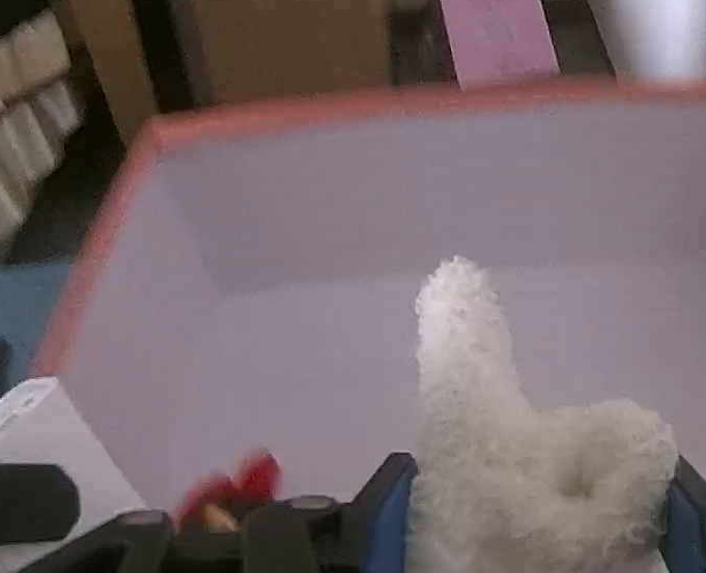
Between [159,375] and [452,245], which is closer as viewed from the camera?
[159,375]

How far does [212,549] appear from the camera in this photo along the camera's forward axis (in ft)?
0.292

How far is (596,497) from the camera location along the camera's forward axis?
119 mm

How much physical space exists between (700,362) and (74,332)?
29.4 cm

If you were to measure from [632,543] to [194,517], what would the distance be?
0.184m

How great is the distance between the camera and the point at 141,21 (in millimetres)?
363

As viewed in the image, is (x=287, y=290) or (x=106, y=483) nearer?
(x=106, y=483)

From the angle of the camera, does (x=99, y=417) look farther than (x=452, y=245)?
No

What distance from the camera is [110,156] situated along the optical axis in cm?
120.3

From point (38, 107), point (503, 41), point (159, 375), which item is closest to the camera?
point (159, 375)

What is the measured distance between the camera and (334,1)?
950mm

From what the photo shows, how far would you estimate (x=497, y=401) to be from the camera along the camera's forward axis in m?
0.136

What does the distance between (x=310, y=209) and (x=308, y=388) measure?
9.4 centimetres

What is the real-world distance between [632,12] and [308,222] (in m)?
0.758

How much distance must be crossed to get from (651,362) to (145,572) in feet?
1.102

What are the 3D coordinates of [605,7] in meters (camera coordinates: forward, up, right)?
(1.163, 0.466, 0.401)

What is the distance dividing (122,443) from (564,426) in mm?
247

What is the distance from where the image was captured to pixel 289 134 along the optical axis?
1.246ft

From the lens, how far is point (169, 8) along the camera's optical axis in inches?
14.14

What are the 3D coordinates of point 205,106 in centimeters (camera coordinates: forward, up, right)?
(40.0, 9.4, -8.1)

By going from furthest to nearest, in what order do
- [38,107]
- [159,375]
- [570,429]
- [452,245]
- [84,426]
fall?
[38,107] > [452,245] > [159,375] > [84,426] > [570,429]

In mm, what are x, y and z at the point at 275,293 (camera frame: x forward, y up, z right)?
(450, -4, -46)

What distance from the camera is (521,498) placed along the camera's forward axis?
0.122 m
